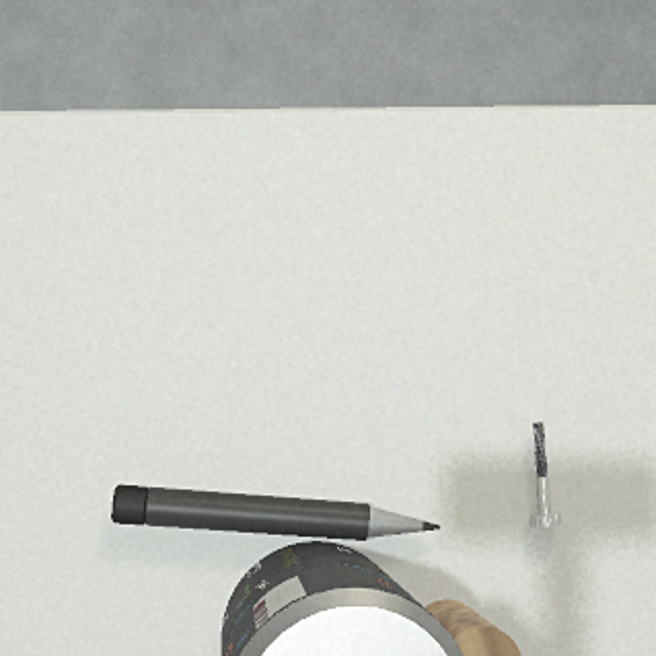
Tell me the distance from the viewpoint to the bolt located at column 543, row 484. 390mm
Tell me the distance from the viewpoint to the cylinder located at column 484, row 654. 336mm
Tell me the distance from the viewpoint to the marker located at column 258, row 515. 374mm
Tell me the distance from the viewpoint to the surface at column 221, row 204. 396mm
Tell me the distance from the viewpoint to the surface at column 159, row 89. 1322mm
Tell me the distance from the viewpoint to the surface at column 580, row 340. 405mm
